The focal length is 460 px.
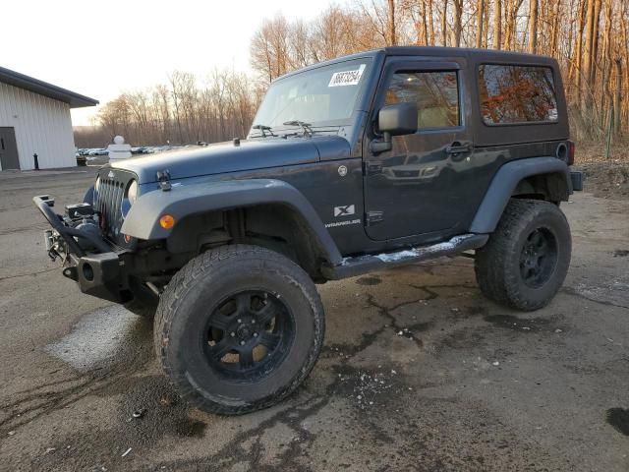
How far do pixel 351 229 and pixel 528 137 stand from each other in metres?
2.01

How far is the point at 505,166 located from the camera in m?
3.90

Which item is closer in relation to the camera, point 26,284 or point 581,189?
point 581,189

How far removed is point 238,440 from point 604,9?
25.6m

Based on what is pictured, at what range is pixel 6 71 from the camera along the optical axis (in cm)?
2255

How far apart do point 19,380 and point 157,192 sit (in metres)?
1.86

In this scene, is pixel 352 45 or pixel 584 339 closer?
pixel 584 339

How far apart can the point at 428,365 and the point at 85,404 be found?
7.56ft

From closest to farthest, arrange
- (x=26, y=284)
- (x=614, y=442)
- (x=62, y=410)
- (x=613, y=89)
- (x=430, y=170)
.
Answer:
(x=614, y=442), (x=62, y=410), (x=430, y=170), (x=26, y=284), (x=613, y=89)

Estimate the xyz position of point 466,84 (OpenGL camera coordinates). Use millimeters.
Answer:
(1226, 1226, -3707)

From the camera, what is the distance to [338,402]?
284 centimetres

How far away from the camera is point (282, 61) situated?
124 feet

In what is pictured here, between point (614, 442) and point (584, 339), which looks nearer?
point (614, 442)

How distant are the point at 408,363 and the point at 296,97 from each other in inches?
91.2

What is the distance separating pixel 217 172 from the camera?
2797 millimetres

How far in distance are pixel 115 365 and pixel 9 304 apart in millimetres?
2092

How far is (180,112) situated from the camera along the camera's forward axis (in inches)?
2803

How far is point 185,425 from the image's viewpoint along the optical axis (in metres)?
2.66

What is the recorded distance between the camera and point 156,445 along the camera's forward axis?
2488 mm

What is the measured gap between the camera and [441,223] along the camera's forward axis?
3703mm

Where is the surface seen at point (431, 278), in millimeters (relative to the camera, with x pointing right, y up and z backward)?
(1325, -482, -5180)

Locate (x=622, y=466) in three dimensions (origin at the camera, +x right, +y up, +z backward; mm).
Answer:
(1489, -1114, -2219)

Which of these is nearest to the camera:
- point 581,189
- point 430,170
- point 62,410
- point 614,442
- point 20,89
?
point 614,442
